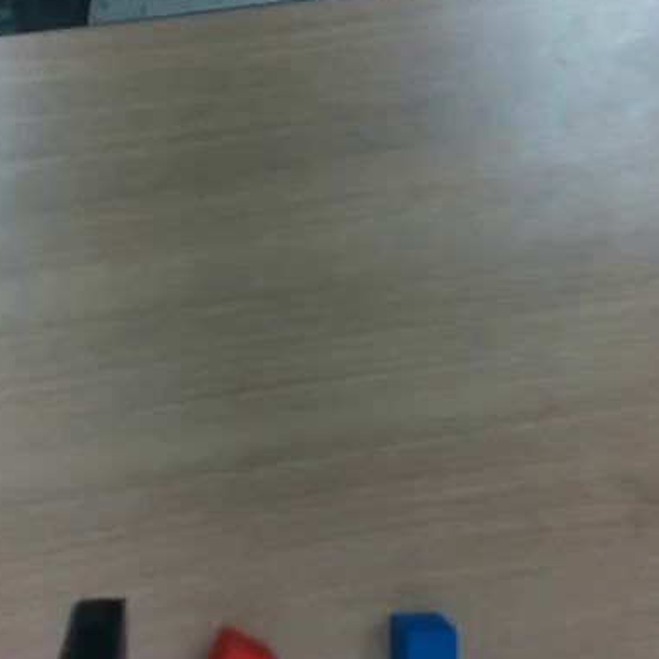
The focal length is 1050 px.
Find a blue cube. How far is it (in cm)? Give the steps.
Position in the image: (424, 637)
Opposite edges: (391, 645), (456, 645)
Apparent size = 456 - 391 = 65 px
Actual size: about 3.2 cm
Distance from the camera = focal length * actual size / apparent size = 1050 * 3.2 / 65 = 51.7 cm
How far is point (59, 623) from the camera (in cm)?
50.2
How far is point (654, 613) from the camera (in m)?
0.544
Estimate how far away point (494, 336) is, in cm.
52.7
